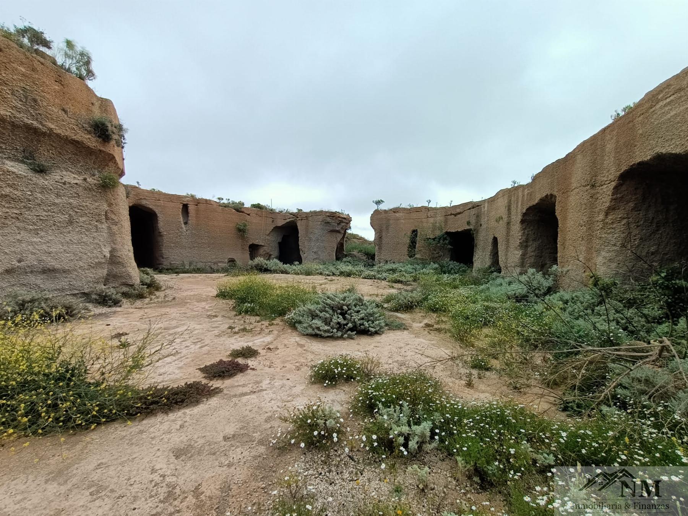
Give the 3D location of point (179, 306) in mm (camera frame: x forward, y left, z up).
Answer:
(7477, 4408, -1305)

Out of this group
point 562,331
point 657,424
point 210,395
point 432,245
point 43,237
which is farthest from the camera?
point 432,245

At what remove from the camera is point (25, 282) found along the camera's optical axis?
597 cm

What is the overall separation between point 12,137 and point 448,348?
9.74 metres

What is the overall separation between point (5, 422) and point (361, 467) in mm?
2943

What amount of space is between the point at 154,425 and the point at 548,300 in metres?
7.05

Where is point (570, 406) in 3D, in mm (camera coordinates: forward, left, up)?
(2785, -2256, -1486)

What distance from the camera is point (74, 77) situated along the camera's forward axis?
6848 millimetres

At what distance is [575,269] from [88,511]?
8.46m

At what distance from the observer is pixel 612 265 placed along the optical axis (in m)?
5.39

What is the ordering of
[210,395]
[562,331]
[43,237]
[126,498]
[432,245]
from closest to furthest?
[126,498] → [210,395] → [562,331] → [43,237] → [432,245]

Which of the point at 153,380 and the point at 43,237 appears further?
the point at 43,237

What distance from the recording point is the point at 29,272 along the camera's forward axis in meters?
6.00

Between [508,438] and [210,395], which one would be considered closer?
[508,438]

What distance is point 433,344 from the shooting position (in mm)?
5004

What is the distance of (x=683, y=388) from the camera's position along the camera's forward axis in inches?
91.5

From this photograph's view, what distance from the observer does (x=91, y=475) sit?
2006mm

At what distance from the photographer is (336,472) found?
209 cm

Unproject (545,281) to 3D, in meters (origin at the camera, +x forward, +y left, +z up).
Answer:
(7.01, -5.06, -0.58)

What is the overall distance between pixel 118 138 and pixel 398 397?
9559 mm

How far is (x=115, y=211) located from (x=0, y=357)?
6517 mm

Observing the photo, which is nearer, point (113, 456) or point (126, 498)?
point (126, 498)

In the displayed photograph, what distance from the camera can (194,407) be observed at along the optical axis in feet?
9.52
